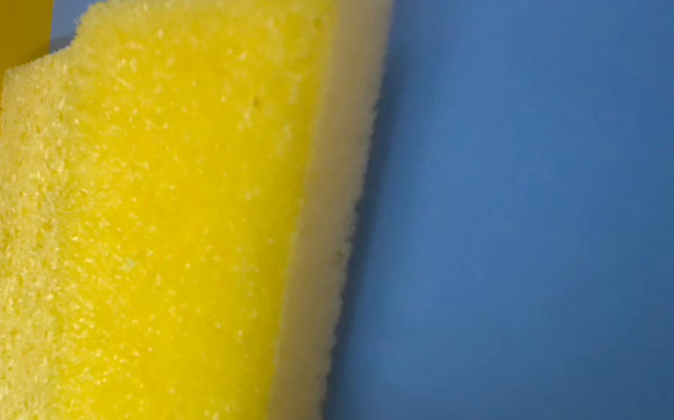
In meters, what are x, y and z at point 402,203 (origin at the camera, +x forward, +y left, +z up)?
(0.085, -0.009, 0.000)

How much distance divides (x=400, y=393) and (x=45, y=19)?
18.9 cm

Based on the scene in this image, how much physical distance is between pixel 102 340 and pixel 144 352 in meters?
0.017

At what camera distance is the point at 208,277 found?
0.082 metres

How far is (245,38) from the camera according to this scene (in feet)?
0.267

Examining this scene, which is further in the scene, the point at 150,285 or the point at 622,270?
the point at 150,285

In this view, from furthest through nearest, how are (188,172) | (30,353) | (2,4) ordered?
(2,4) > (30,353) > (188,172)

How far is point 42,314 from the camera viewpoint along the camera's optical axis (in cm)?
12.9

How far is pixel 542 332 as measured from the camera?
71 mm

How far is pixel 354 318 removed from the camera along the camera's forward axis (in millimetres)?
88

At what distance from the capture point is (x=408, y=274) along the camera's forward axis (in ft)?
0.273

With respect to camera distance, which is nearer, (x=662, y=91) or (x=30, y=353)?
(x=662, y=91)

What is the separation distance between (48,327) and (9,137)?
0.076m

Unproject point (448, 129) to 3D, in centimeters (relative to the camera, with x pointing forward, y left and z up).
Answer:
(8.2, -1.5, 1.0)

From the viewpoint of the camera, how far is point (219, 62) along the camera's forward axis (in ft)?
0.278

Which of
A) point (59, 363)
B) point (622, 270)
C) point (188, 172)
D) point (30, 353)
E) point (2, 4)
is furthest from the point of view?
point (2, 4)

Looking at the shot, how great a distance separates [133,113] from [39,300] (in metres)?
0.070

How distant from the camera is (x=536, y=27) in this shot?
7.6 centimetres

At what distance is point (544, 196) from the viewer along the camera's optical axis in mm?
72

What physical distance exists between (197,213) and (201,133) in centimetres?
1.3

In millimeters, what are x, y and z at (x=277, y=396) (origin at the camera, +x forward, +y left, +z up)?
(75, 9, -27)

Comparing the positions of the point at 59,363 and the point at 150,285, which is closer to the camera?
the point at 150,285
